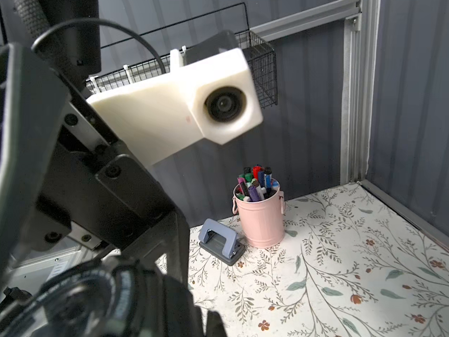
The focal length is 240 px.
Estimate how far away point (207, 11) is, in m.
0.489
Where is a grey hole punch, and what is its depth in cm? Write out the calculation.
Location: (219, 241)
Endpoints: (201, 228), (242, 254)
Size in the image = sqrt((242 - 201)^2 + (254 - 228)^2) = 49 px
True size ≈ 10.8 cm
Depth = focal length * true size / size in the image = 240 * 10.8 / 49 = 52.9 cm
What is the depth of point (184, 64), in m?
0.125
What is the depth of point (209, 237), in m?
0.566
